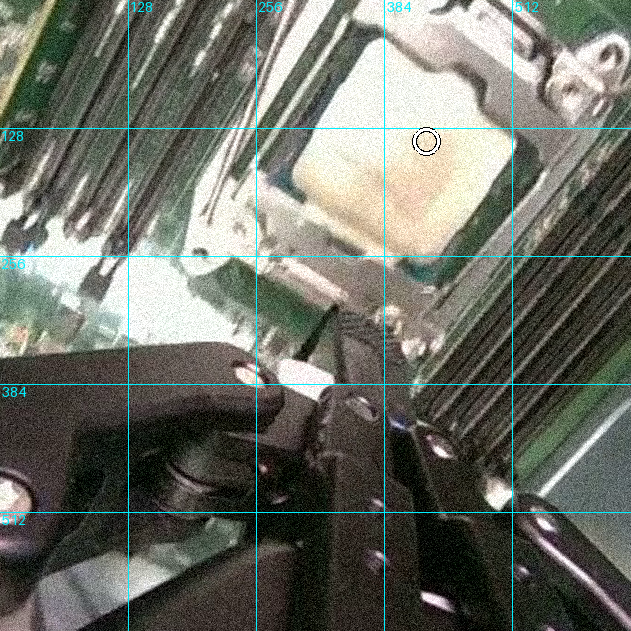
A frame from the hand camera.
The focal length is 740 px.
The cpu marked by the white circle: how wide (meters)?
0.044 metres
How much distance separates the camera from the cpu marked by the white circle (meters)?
0.176 metres
